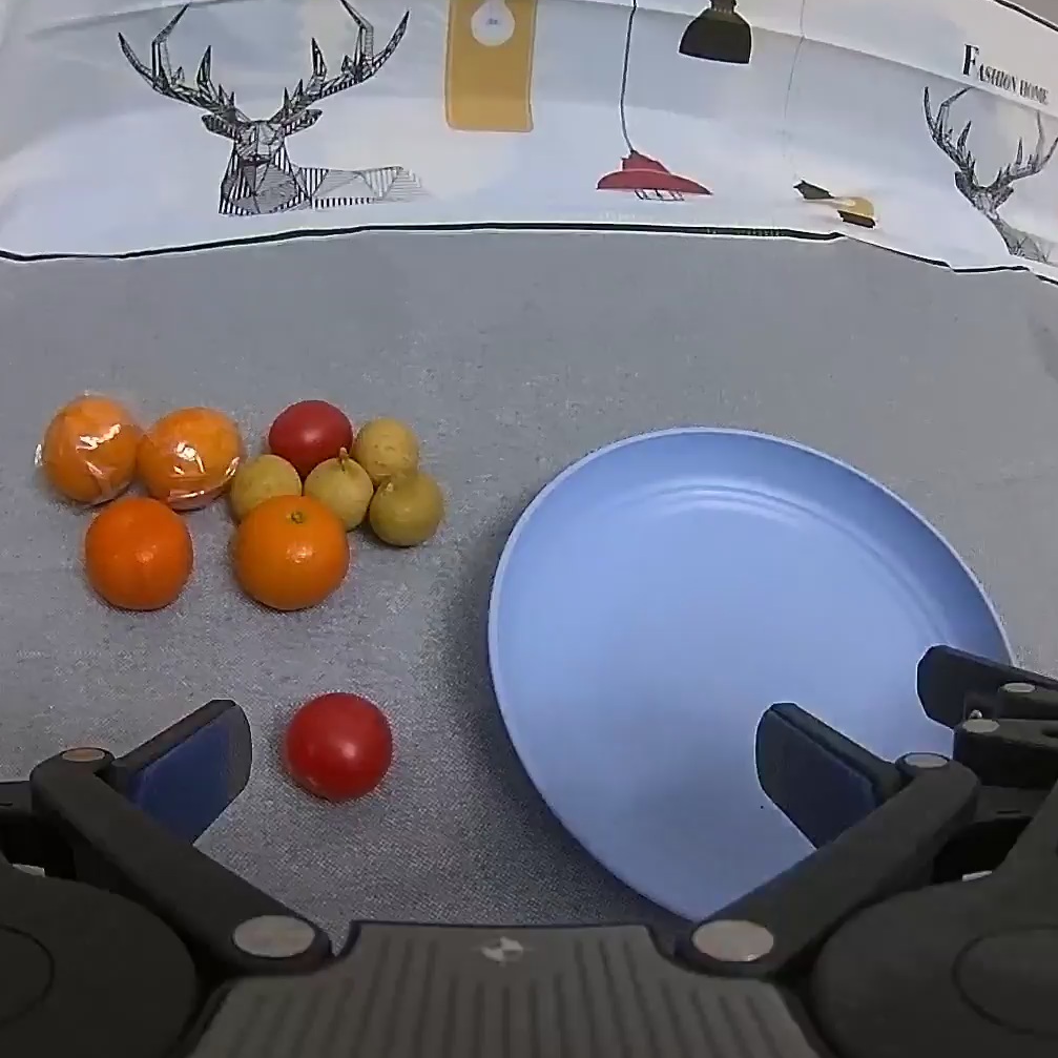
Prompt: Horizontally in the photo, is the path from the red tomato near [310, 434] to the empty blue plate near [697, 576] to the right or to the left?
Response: right

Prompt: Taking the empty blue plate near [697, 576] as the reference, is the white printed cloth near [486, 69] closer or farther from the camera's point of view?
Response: farther

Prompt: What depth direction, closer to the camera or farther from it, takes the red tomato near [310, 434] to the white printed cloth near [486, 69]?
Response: farther

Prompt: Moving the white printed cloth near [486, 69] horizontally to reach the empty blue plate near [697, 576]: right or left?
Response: right

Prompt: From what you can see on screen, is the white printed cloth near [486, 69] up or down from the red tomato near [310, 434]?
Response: up

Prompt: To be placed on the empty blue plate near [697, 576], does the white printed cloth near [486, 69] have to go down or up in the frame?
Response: down

